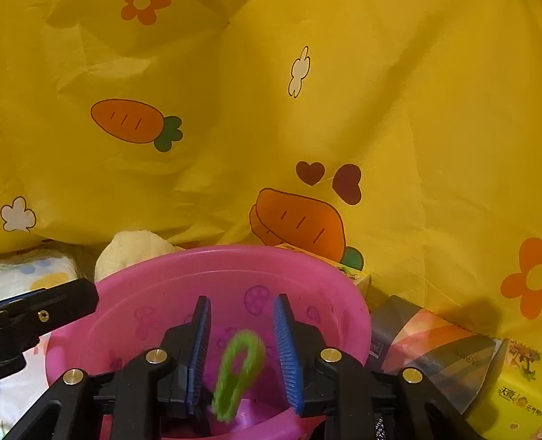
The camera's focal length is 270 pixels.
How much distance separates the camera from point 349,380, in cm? 6.8 cm
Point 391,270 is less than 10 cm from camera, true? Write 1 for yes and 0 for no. 0
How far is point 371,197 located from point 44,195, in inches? 18.8 in
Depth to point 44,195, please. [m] 0.325 m
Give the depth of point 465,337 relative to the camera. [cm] 21.4 cm
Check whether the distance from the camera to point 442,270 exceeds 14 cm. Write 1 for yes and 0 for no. 1
